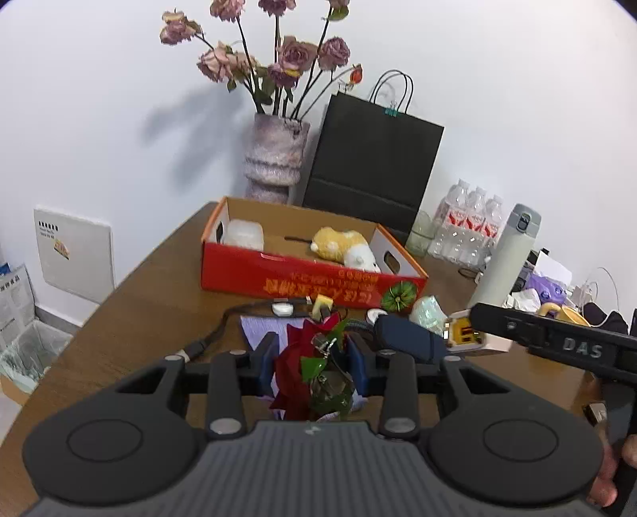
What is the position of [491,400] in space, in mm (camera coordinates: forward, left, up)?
(62, -46, -35)

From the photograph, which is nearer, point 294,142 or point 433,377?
point 433,377

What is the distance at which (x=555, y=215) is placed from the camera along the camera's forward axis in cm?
73.7

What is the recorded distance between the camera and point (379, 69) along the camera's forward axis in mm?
592

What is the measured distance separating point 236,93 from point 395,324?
63.6 centimetres

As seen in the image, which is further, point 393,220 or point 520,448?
point 393,220

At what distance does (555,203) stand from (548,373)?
631 millimetres

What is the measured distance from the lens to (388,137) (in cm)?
58.0

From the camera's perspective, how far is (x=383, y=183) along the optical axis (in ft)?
2.030

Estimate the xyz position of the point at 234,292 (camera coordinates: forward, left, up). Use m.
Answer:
(0.386, 0.106, -0.036)

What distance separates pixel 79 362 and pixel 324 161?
0.558m

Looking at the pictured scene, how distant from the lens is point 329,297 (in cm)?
41.0

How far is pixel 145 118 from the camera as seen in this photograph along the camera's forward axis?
636 mm

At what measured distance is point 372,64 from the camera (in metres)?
0.586

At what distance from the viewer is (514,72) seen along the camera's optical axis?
0.555m

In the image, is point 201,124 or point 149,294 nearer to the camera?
point 149,294

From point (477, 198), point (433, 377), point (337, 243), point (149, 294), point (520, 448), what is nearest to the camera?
point (520, 448)

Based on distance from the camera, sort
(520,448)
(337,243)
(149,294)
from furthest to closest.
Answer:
(337,243), (149,294), (520,448)

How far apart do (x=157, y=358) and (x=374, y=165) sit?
544 mm

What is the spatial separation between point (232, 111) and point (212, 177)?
0.179 meters

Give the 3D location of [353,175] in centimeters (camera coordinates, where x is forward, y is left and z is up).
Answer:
(61.4, -8.3, 19.2)

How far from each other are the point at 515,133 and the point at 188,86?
89.1cm

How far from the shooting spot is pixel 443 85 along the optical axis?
599mm
